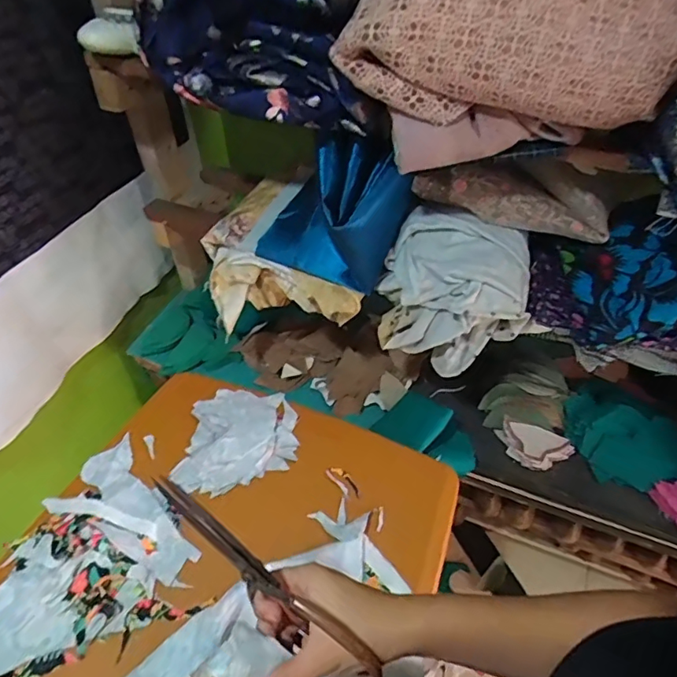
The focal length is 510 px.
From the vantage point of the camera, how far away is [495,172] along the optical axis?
631 mm

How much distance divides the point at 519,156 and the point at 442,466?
410mm

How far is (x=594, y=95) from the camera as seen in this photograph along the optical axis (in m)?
0.46

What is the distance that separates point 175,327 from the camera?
102.9 centimetres

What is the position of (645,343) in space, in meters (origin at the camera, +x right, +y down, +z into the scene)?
(0.370, 0.006, 0.611)

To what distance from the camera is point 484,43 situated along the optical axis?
455 millimetres

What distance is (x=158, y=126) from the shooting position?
86.4 cm

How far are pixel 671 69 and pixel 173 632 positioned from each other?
0.74 metres

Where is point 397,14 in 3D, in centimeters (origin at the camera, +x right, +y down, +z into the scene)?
(5.4, -29.8, 46.1)

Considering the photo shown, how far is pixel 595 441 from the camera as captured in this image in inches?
31.61

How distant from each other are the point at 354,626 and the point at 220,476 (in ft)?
1.28

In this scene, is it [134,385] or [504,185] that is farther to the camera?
[134,385]

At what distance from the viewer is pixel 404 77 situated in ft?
1.65

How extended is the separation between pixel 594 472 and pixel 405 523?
31.3 cm

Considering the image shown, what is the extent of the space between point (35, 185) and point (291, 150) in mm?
401

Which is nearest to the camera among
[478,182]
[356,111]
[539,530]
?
[356,111]

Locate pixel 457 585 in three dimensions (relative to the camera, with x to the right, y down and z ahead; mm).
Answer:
(290, 599, 1268)

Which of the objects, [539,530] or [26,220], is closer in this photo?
[26,220]

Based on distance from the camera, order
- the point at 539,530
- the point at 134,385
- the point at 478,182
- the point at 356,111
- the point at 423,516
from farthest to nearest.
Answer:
the point at 134,385, the point at 539,530, the point at 423,516, the point at 478,182, the point at 356,111

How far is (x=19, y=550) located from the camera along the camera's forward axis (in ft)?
2.10

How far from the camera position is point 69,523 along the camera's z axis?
64.5cm

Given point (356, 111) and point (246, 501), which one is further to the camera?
point (246, 501)

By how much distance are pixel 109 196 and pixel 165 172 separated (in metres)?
0.12
